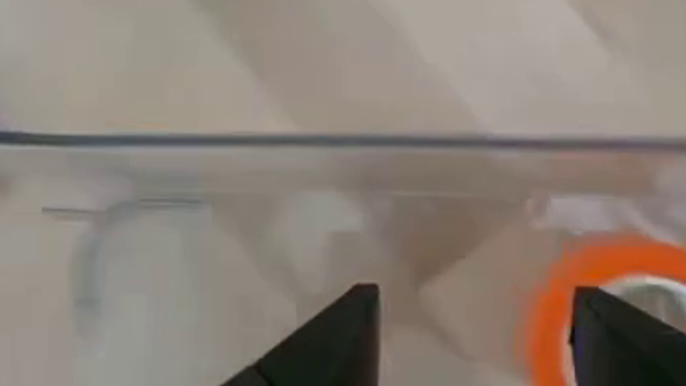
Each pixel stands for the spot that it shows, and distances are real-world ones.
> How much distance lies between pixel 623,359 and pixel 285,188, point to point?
Around 0.144 m, point to point.
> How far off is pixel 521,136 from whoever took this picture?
It's about 0.197 m away.
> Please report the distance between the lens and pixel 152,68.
Roughly 0.222 m.
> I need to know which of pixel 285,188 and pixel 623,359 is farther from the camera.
My answer is pixel 285,188.
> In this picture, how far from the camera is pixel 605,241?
Roughly 0.191 m.
